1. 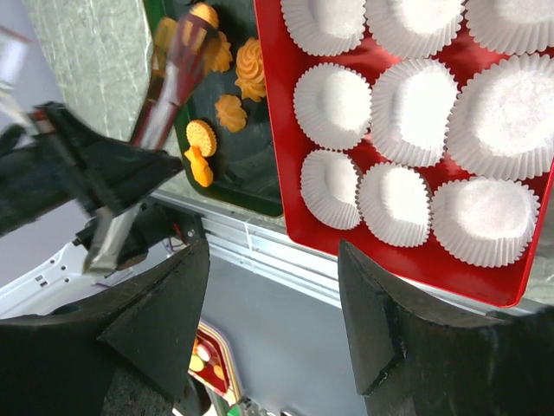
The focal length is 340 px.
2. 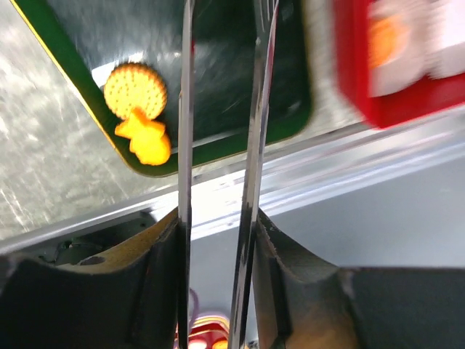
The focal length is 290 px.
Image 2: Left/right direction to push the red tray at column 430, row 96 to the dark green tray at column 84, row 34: left.
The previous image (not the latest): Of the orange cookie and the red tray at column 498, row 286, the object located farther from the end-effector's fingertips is the orange cookie.
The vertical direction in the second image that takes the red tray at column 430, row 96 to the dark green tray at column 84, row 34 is up.
